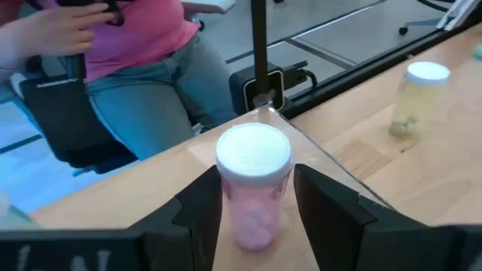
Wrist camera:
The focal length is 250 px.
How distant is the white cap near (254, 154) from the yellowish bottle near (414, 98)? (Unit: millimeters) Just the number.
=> 171
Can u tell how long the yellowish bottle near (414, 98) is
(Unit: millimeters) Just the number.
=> 67
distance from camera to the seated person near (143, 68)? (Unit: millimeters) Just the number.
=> 667
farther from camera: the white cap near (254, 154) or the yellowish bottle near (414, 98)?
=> yellowish bottle
